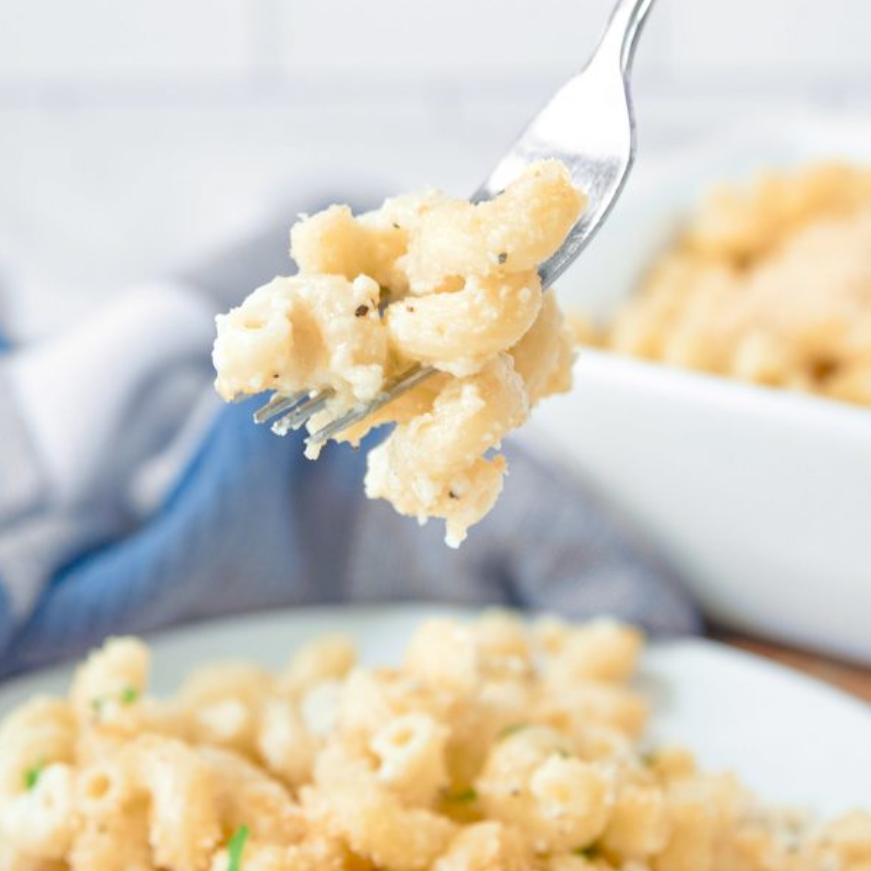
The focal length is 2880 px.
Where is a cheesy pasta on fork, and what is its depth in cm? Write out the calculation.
Location: (417, 323)
Endpoints: (223, 397), (581, 209)
Size in the image = √((581 − 223)² + (397 − 209)²) = 404 px
Physical size ≈ 6.2 cm
Distance from the camera = focal length × physical size ÷ size in the image = 2880 × 6.2 ÷ 404 = 44.2 cm
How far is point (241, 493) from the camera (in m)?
0.627
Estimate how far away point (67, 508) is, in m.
0.637
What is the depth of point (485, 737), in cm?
51.6
